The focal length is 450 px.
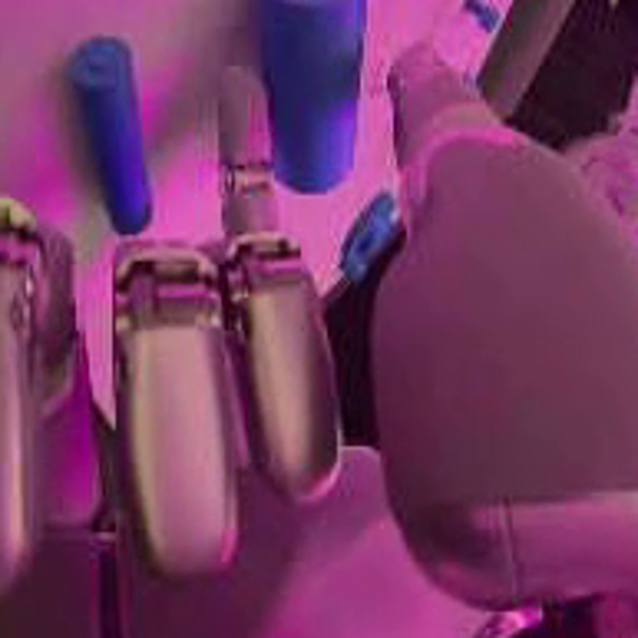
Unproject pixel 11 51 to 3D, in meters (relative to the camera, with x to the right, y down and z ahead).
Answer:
(-0.070, -0.044, 0.077)

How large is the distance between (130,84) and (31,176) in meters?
0.04

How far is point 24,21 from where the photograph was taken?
0.246 ft

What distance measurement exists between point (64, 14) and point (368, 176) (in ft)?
0.83

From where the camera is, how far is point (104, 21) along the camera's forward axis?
90mm

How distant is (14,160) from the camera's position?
0.315ft

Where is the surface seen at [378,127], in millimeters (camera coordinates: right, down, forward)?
(38, -96, 266)

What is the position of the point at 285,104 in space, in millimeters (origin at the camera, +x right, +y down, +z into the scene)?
(-10, -51, 125)

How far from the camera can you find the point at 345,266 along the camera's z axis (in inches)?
15.83

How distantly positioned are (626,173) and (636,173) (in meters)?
0.01

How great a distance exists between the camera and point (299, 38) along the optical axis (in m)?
0.11

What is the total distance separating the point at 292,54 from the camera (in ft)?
0.36

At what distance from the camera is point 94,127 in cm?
9.4

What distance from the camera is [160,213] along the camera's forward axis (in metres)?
0.16

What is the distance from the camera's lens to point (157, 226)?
0.16 metres
